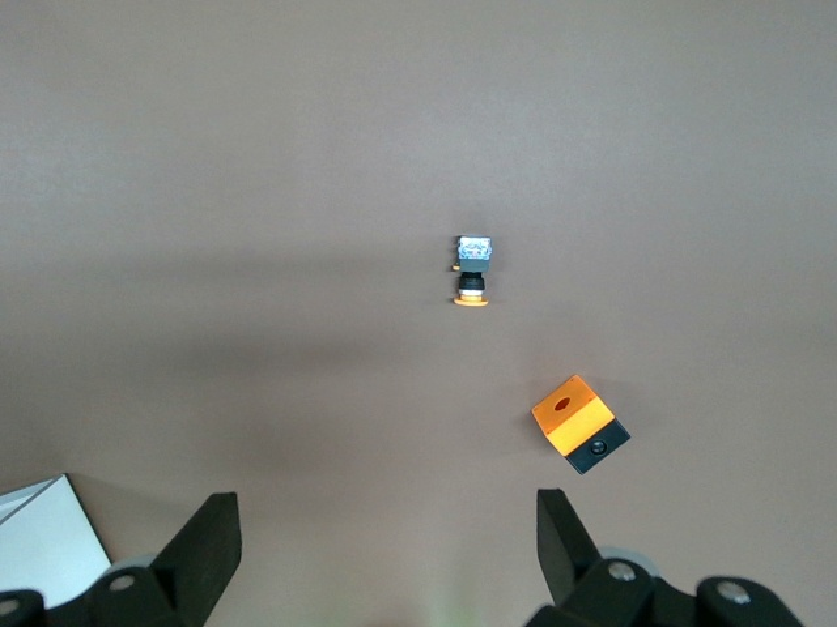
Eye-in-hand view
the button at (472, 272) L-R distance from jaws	Right by 0.072 m.
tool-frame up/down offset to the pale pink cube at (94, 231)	Not found.
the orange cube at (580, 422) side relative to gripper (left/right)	Right.
